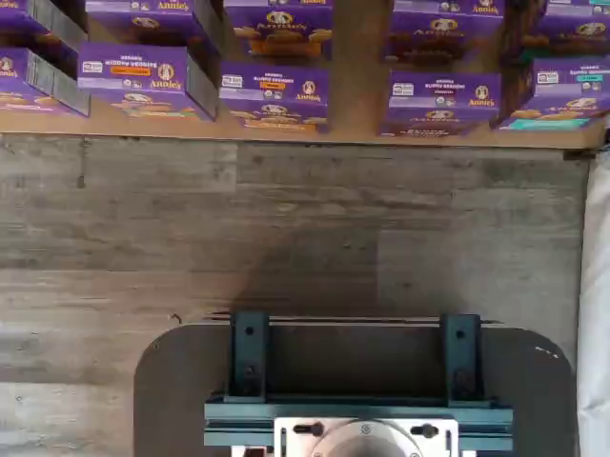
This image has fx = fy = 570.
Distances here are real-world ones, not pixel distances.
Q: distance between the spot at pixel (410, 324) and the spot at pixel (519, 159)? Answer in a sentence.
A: distance from the spot at pixel (410, 324) to the spot at pixel (519, 159) is roughly 18.0 inches
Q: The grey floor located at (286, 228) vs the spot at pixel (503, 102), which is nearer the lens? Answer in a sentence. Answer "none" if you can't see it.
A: Of the grey floor located at (286, 228) and the spot at pixel (503, 102), the shallower in depth is the spot at pixel (503, 102).
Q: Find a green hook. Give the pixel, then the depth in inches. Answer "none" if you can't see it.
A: none
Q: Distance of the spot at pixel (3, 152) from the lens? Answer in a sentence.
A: Looking through the camera, the spot at pixel (3, 152) is about 40.1 inches away.
